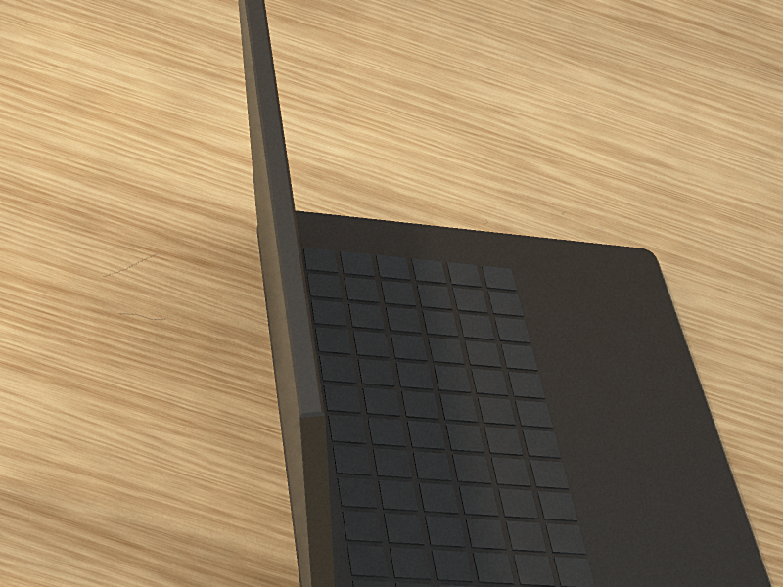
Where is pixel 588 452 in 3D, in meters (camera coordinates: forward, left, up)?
(0.870, -0.093, -0.075)

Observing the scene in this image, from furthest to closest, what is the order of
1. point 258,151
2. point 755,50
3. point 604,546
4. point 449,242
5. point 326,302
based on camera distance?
point 755,50 > point 449,242 > point 326,302 > point 604,546 > point 258,151

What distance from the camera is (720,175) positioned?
42.85 inches

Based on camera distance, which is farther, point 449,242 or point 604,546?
point 449,242

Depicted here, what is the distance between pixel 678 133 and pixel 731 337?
0.177 meters

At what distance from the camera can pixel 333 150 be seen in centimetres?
101.0

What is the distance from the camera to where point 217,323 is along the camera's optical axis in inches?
34.90

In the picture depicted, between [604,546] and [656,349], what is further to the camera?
[656,349]

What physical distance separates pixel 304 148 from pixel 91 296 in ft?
0.586

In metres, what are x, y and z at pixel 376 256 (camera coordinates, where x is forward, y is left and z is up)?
(0.933, 0.008, 0.019)

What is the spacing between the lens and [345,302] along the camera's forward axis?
903 millimetres

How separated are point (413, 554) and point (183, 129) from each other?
1.001 feet

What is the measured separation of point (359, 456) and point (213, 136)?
0.241 meters

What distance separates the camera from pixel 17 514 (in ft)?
2.531

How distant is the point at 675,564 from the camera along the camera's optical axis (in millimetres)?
831

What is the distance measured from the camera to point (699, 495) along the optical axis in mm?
868

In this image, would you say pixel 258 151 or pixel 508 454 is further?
pixel 508 454

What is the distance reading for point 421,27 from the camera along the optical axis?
1.121 m

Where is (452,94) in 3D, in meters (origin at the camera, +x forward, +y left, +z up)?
(1.078, -0.036, 0.117)

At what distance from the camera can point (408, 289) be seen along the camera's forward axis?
921 millimetres

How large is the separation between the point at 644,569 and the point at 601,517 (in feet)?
0.107

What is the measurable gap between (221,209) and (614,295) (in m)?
0.209

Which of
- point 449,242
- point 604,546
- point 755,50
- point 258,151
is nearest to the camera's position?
point 258,151
